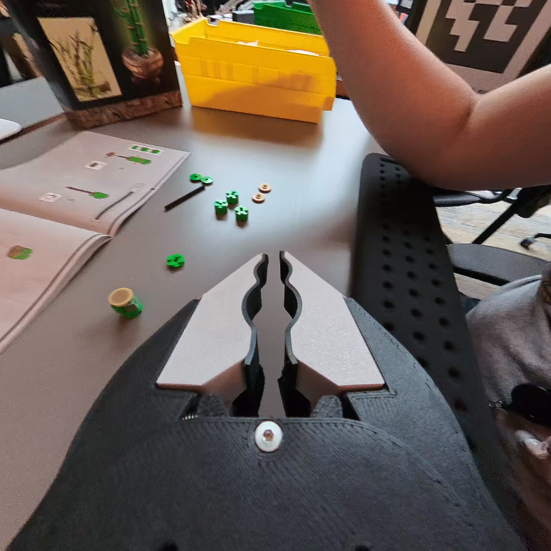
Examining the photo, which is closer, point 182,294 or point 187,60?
point 182,294

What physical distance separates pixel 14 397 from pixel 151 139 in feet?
1.23

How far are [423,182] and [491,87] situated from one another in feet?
0.99

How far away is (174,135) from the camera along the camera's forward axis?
0.39 m

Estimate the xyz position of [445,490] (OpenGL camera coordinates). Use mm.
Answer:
(31, -40, -43)

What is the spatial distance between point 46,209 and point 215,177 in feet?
0.63

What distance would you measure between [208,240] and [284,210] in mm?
107

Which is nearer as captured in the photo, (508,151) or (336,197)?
(508,151)

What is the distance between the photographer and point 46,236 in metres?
0.22

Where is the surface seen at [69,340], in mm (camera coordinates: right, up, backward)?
(-157, -50, -176)

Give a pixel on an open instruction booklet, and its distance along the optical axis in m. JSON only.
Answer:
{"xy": [89, 178], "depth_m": 0.294}

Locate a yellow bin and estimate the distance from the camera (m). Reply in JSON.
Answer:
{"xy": [253, 68], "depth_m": 0.409}

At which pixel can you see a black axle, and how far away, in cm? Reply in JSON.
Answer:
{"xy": [184, 198], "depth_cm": 28.8}

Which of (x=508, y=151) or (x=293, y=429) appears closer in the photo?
(x=293, y=429)

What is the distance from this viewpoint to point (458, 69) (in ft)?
1.45

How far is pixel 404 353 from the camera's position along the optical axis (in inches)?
2.85

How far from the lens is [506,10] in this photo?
1.213 feet

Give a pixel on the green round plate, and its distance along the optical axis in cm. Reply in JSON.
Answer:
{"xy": [175, 261], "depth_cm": 23.1}

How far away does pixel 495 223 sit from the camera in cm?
75.5

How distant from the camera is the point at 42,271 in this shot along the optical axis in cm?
20.2

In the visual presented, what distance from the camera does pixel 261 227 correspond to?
0.897ft
